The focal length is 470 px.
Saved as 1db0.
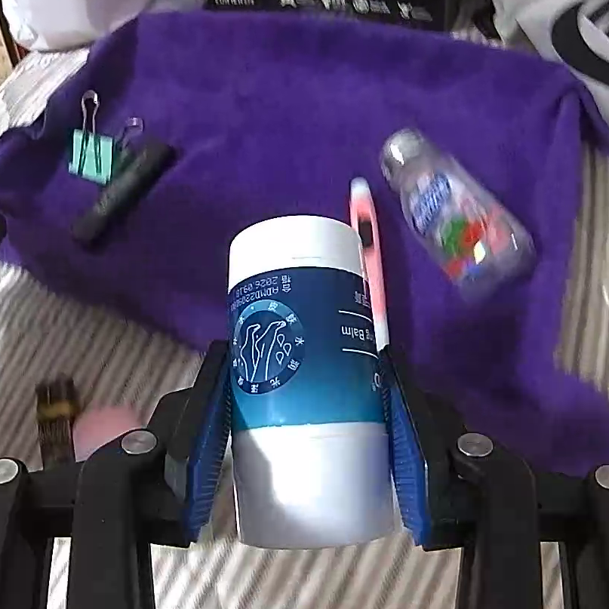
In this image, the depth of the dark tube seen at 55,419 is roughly 183 millimeters.
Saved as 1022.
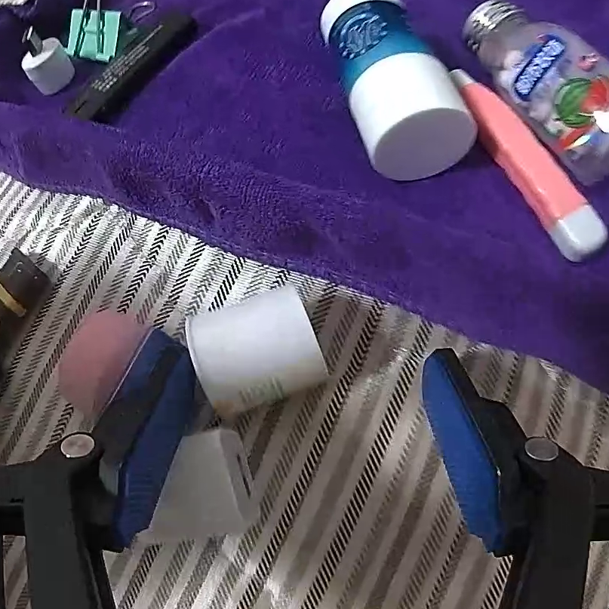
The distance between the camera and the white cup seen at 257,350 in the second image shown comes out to 108 millimeters.
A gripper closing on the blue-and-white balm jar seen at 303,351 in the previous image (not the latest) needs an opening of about 32 millimeters.
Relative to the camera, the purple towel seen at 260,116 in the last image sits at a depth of 178 millimeters.
